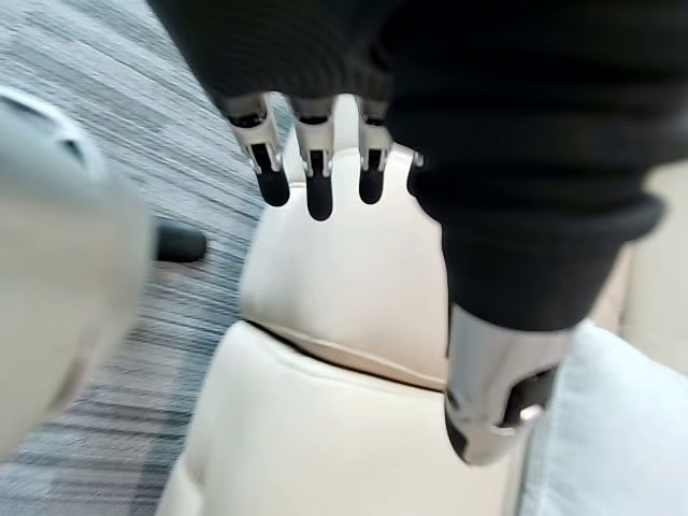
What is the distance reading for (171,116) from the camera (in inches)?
22.26

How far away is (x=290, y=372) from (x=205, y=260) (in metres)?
0.376

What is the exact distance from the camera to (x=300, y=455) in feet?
0.893

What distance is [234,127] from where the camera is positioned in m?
0.128

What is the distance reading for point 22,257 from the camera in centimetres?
16.3

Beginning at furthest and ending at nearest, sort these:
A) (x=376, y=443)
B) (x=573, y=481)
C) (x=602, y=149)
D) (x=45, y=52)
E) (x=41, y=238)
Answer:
(x=45, y=52) → (x=573, y=481) → (x=376, y=443) → (x=41, y=238) → (x=602, y=149)

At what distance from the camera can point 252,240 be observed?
0.643m

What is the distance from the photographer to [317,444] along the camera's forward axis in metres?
0.272

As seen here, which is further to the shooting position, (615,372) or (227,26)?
(615,372)

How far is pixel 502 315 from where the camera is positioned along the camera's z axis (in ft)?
0.217

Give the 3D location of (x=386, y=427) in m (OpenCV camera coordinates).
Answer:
(0.028, 0.141, 0.285)

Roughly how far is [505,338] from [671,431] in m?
0.443

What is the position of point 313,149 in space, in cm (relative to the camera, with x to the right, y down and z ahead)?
(-2.0, -5.6, 15.7)

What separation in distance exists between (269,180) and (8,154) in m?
0.119

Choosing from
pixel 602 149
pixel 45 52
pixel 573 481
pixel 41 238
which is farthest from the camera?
pixel 45 52

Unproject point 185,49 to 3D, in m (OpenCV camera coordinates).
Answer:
(-0.035, -0.045, 0.068)

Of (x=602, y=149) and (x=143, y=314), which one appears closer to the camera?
(x=602, y=149)

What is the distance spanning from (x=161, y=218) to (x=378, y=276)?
451mm

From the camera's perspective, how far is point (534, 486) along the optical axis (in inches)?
14.75

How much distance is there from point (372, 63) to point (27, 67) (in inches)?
27.31

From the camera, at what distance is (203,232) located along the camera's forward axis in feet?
1.943

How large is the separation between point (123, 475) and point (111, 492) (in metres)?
0.028

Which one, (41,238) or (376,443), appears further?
(376,443)
